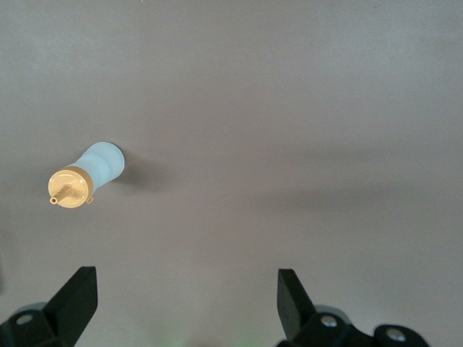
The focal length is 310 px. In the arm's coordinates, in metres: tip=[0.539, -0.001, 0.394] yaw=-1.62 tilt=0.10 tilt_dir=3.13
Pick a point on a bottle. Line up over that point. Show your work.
Bottle: at (72, 186)
Spot straight below the gripper: (200, 148)
Offset right in the picture ≈ -0.163 m
Offset up in the picture ≈ -0.020 m
Picture right, in the arm's axes = (cos(yaw), sin(yaw)) = (cos(-1.62), sin(-1.62)) = (-0.049, -0.999)
Picture up, in the arm's axes = (-sin(yaw), cos(yaw)) = (0.999, -0.049)
Move = offset right * picture right + offset up * picture up = -0.163 * (-0.049, -0.999) + (-0.020) * (0.999, -0.049) = (-0.012, 0.164) m
Goal = tip + move = (0.539, -0.001) + (-0.012, 0.164) = (0.527, 0.163) m
Length of the move = sqrt((-0.012)^2 + 0.164^2) = 0.164 m
Lined up before the move (within 0.02 m)? 0.164 >= 0.02, so no
